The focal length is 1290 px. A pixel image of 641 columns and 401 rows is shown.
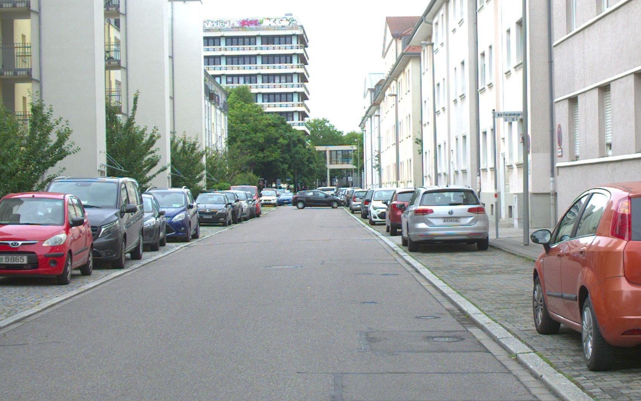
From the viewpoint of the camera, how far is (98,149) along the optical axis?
5238 centimetres

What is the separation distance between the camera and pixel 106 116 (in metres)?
52.4

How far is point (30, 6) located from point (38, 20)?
19.3 ft

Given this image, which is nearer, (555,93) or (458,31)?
(555,93)

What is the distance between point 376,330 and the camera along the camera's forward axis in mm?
13746

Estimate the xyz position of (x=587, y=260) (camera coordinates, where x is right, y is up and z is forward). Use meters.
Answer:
(2.18, -0.49, 10.53)

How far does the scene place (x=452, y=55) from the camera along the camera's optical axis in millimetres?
62668

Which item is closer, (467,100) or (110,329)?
(110,329)

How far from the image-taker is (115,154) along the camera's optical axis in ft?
177

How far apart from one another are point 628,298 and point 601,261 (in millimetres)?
556

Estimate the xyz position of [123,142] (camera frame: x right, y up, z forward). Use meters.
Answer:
(-9.45, 2.79, 62.09)

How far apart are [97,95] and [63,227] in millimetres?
31383

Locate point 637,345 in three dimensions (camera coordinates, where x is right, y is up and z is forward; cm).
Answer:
(239, -108, 970)

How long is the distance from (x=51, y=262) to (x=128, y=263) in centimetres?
494

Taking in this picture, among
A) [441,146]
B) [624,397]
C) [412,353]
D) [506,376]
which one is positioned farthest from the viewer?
[441,146]

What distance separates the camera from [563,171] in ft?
126

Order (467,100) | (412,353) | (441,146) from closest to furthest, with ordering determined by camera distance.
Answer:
1. (412,353)
2. (467,100)
3. (441,146)

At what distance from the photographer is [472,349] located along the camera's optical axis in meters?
12.1

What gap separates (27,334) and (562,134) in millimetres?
26162

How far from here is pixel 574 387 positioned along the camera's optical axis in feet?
31.7

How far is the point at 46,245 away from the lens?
21185mm

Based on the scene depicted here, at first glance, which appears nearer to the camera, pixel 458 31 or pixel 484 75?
pixel 484 75

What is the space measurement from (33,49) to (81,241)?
37.1 m
